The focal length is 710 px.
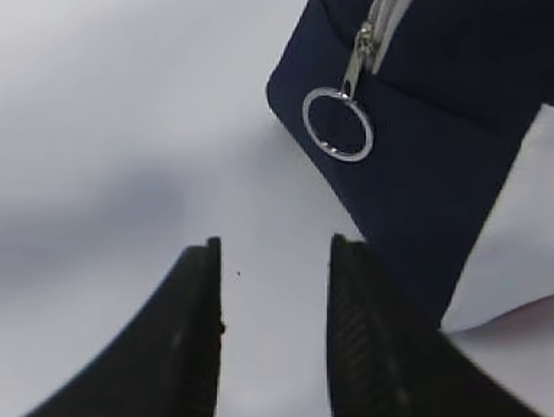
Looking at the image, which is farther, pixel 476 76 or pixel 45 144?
pixel 45 144

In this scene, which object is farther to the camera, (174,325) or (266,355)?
(266,355)

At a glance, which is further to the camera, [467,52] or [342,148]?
[342,148]

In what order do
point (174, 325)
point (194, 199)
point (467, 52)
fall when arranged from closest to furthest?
1. point (174, 325)
2. point (467, 52)
3. point (194, 199)

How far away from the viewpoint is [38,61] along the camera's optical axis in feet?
1.173

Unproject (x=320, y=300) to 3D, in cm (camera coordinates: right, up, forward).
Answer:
(1.8, -3.7, 29.2)

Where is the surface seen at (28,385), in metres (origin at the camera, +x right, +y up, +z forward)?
(-0.087, -0.062, 0.259)

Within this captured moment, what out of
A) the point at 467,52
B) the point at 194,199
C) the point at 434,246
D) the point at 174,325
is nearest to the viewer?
the point at 174,325

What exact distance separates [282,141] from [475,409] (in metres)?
0.273

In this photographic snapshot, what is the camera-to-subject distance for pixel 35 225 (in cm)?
30.0

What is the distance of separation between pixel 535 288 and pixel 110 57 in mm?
235

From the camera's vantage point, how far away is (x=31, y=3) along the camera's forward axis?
384 mm

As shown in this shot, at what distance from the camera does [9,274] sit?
284 mm

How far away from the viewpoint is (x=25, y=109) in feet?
1.105

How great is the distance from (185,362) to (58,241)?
0.736ft

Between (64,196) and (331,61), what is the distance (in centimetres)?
13.6

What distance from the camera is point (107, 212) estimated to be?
0.307 m

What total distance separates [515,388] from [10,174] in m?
0.226

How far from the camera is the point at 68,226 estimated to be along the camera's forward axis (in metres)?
0.301

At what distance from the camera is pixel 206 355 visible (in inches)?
4.03

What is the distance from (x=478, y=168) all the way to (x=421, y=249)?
4.4 centimetres

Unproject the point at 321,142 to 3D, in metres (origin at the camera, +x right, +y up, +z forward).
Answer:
(0.017, 0.025, 0.271)

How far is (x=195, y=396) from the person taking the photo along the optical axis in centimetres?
9.5
